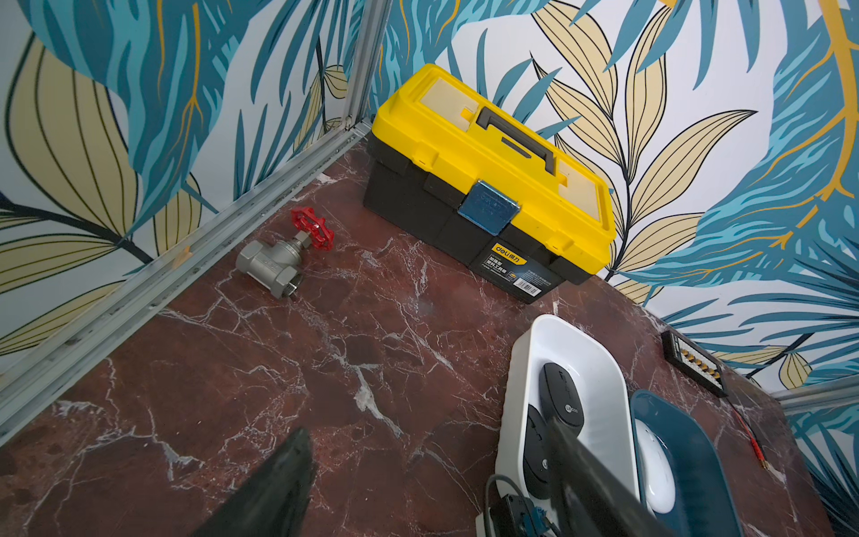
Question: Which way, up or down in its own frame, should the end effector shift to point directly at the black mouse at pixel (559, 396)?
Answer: down

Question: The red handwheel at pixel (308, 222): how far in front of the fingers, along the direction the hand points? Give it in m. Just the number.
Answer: 0.302

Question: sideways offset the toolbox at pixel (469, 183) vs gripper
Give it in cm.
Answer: right by 5.3

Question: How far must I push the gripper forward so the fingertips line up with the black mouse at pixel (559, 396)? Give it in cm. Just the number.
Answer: 23.8

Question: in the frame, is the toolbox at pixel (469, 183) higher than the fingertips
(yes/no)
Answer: Yes.

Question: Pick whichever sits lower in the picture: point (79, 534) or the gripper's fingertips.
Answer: Point (79, 534).

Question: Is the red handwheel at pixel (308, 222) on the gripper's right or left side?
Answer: left

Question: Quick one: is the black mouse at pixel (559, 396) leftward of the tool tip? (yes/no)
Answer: No.

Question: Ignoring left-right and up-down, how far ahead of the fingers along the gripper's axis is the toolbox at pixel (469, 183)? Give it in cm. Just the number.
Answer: 32.2

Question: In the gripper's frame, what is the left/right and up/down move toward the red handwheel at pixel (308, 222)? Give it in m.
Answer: left by 0.151 and down by 0.036

